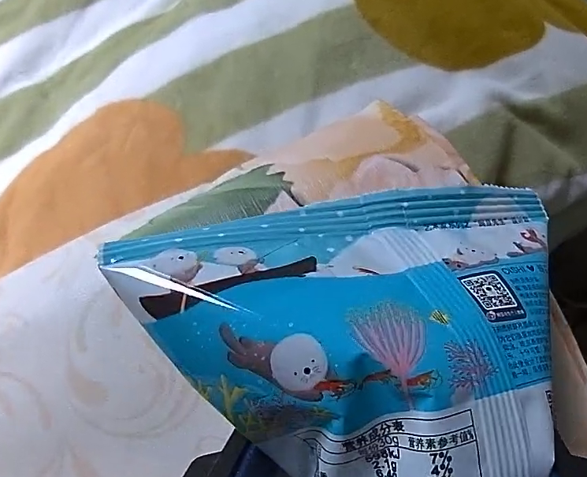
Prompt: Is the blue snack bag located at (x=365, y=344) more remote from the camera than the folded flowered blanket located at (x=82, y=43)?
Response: no

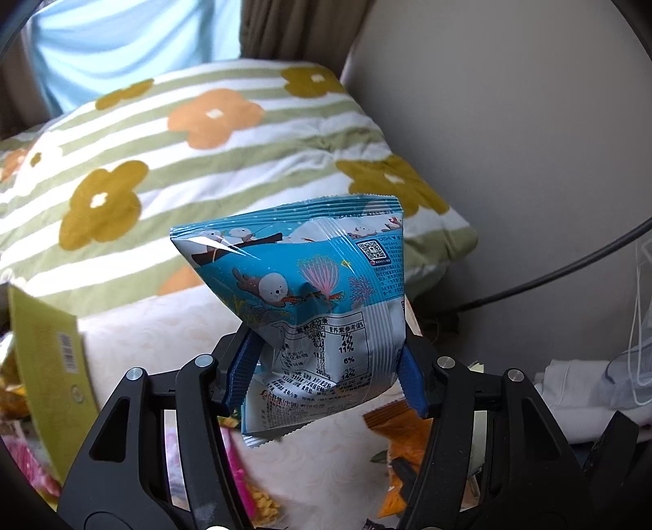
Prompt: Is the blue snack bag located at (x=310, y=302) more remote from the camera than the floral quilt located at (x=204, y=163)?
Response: no

